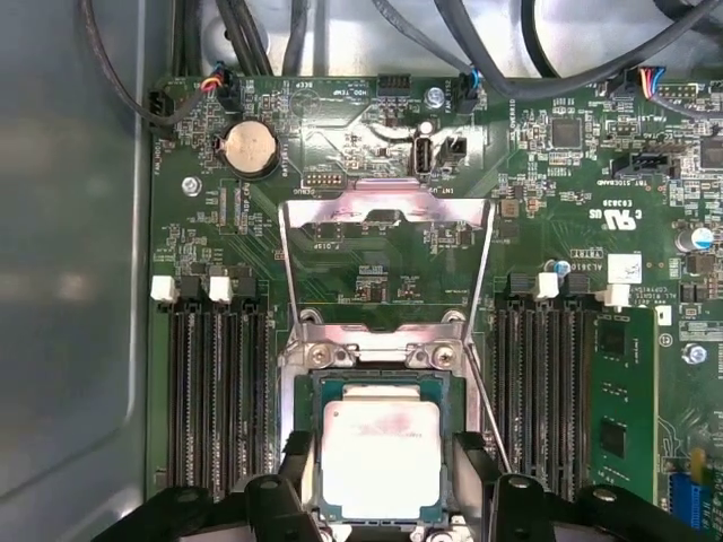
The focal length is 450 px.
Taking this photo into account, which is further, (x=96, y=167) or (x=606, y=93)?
(x=606, y=93)

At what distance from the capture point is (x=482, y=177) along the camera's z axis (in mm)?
174

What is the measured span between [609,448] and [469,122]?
129 millimetres

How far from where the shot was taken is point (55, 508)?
12.6 cm

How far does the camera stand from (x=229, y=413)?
169 millimetres

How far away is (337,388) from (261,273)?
0.172 feet

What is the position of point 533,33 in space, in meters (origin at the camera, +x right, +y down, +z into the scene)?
(0.070, -0.097, 0.178)

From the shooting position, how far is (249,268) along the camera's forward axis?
17.3 cm

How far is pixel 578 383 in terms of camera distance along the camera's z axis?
0.167m

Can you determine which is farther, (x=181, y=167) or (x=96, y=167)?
(x=181, y=167)

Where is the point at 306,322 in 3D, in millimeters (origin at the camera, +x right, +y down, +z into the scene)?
(-20, 18, 171)

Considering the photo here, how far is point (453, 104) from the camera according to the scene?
175 mm

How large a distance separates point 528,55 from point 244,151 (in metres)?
0.125

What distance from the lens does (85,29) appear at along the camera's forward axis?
0.449 ft

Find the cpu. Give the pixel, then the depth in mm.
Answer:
[379, 446], 161 mm

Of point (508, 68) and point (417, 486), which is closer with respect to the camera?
point (417, 486)

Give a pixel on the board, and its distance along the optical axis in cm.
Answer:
(542,181), 17.3 cm

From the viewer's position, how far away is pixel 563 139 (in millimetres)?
174

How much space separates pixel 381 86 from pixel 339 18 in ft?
0.149
